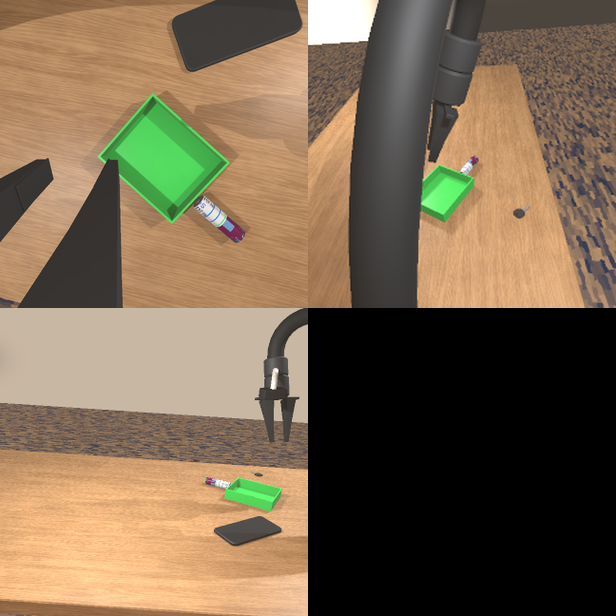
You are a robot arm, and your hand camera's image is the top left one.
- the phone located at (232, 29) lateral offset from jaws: Right 13.6 cm
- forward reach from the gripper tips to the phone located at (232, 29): 19.4 cm
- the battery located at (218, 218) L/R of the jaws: Right
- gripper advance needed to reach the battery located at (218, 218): 9.7 cm
